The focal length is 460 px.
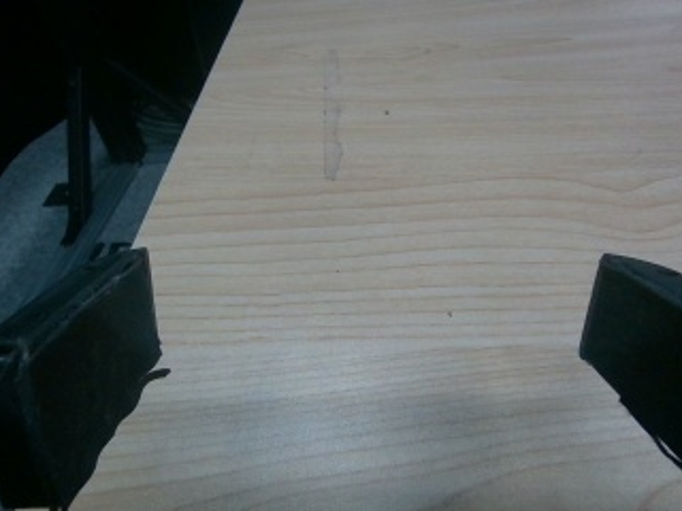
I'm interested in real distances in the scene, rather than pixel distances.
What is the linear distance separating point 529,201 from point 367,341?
96 mm

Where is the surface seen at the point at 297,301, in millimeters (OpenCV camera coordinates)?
(-15, 16, 161)

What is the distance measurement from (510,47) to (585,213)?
171mm

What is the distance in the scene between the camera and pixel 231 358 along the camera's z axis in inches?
5.72

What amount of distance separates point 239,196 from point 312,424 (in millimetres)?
111

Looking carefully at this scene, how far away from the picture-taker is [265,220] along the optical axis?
0.631ft

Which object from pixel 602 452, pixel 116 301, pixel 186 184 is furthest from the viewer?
pixel 186 184

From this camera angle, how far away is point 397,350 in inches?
5.69

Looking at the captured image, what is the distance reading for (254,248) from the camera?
180 mm

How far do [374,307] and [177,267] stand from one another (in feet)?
0.252

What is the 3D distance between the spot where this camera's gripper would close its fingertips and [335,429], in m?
0.044

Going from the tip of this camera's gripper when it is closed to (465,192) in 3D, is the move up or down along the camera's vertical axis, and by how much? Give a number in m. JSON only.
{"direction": "up", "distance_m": 0.034}

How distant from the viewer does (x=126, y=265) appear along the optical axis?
0.082 meters

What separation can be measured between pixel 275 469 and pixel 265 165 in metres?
0.143

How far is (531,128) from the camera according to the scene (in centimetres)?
23.1

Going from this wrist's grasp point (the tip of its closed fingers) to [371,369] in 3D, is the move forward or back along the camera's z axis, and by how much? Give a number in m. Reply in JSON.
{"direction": "forward", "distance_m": 0.027}

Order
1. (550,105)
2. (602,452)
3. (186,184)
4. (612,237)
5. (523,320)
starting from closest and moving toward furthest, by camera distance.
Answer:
1. (602,452)
2. (523,320)
3. (612,237)
4. (186,184)
5. (550,105)

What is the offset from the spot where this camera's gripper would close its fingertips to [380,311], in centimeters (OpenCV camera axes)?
(0.7, 1.1, 4.2)

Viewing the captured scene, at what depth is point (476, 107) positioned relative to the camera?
25.1 cm

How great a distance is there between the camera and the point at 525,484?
4.54 inches

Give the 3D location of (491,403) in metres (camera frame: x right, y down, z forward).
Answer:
(0.042, 0.042, 0.131)

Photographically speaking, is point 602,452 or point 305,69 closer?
point 602,452

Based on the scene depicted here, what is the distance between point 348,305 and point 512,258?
63mm

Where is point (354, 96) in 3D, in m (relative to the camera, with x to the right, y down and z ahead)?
(0.008, -0.091, 0.267)

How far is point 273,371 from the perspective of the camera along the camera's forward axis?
14.1 cm

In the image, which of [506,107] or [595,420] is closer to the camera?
[595,420]
